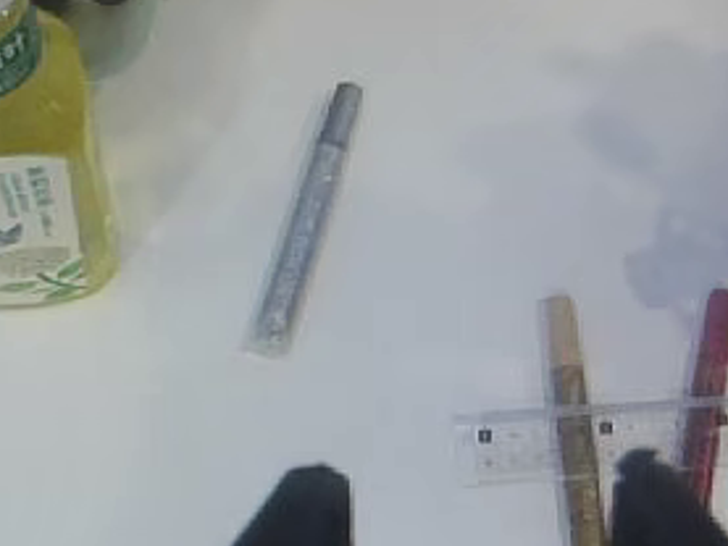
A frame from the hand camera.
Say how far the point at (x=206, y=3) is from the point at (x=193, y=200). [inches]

~4.0 inches.

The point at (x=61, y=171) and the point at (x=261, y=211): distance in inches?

~5.3 inches.

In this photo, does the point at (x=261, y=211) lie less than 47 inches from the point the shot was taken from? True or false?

True.

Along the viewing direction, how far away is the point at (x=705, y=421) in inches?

~20.7 inches.

